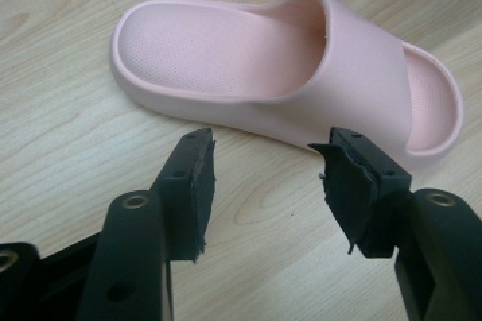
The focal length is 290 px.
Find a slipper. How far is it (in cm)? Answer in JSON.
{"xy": [282, 69], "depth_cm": 22.4}
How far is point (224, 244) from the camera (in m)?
0.208
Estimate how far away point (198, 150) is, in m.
0.096
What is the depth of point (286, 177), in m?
0.223
